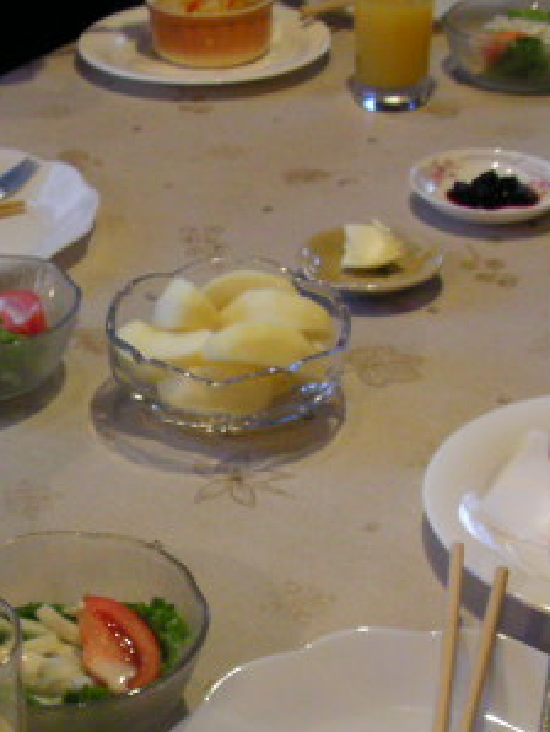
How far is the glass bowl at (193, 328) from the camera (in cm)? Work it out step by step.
Opposite edges: (106, 346), (348, 346)
Physical size ≈ 13.9 cm
Size in the image = 348 - 106 = 242 px
Focal length ≈ 1720 px
Depth = focal length · physical size / size in the image = 1720 · 13.9 / 242 = 98.8 cm
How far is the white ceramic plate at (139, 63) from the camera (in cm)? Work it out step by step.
Opposite edges: (75, 49), (331, 46)
Physical size ≈ 21.7 cm
Size in the image = √((331 - 75)² + (49 - 46)²) = 256 px
Depth = focal length · physical size / size in the image = 1720 · 21.7 / 256 = 145.8 cm
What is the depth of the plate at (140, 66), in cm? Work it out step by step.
Opposite edges: (75, 50), (331, 47)
Physical size ≈ 21.7 cm
Size in the image = √((331 - 75)² + (50 - 47)²) = 256 px
Depth = focal length · physical size / size in the image = 1720 · 21.7 / 256 = 145.8 cm
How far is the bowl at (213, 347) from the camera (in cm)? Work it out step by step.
Opposite edges: (107, 345), (348, 345)
Physical size ≈ 13.9 cm
Size in the image = 348 - 107 = 241 px
Depth = focal length · physical size / size in the image = 1720 · 13.9 / 241 = 99.2 cm
